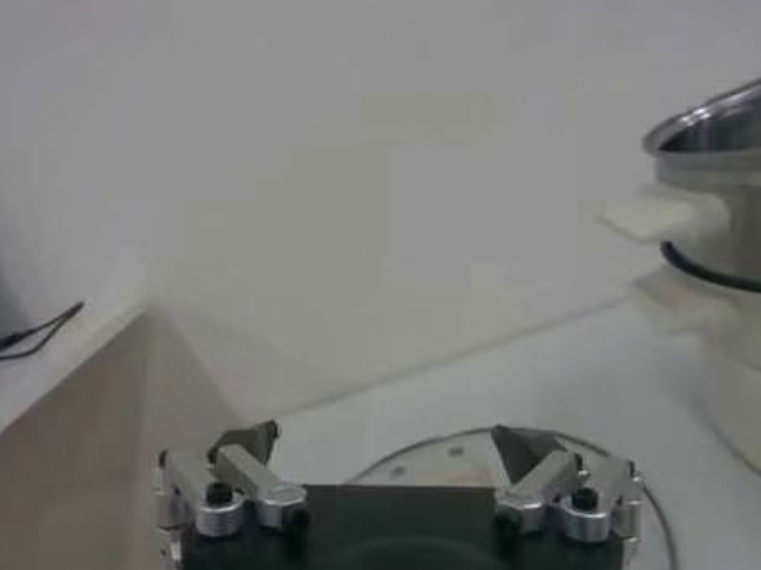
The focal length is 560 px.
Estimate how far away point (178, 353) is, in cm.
67.8
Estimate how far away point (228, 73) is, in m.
0.580
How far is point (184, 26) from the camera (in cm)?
56.8
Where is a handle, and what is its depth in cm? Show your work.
Pixel: (669, 215)
Edge pixels: (601, 213), (728, 213)
Size in pixels = 728 − 601 = 127 px
Real size ≈ 7.0 cm
Depth = focal length × real size ÷ size in pixels = 560 × 7.0 ÷ 127 = 30.9 cm
